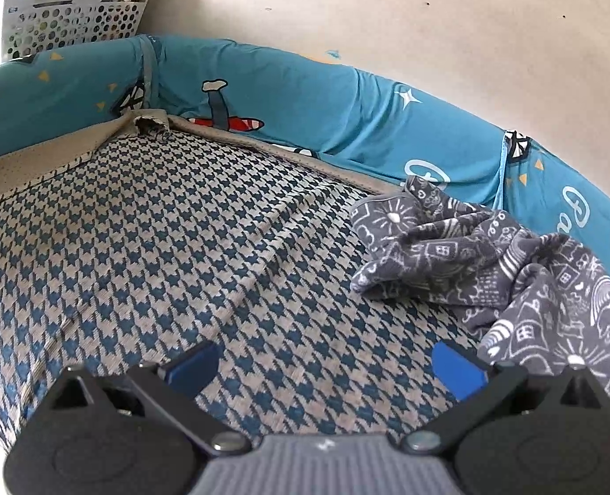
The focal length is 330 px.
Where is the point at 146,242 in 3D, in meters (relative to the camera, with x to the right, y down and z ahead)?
(-0.158, -0.007, 0.302)

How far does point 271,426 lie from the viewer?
19.4 cm

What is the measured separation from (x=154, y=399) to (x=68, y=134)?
1.722 ft

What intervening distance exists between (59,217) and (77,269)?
3.50 inches

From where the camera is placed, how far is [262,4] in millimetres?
522

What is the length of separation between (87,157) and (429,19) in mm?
605

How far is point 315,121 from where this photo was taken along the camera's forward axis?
52.1 cm

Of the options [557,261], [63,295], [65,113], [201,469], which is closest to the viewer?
[201,469]

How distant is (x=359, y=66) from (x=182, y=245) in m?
0.465

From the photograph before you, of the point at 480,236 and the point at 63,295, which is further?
the point at 480,236

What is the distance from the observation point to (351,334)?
0.919 feet

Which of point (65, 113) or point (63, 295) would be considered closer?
point (63, 295)

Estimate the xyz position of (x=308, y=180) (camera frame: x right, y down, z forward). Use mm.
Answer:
(5, -99, 481)

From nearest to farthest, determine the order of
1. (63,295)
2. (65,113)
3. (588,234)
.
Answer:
(63,295) < (65,113) < (588,234)

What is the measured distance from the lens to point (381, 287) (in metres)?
0.314

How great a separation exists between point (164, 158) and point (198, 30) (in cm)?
36.9

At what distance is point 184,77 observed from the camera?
1.752ft

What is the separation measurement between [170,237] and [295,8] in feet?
1.656

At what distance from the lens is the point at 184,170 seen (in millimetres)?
421

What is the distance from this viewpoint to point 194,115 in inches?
21.79

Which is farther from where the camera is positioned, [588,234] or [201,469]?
[588,234]

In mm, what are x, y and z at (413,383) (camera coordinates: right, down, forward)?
(89, 113, 248)

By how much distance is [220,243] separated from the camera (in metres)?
0.333
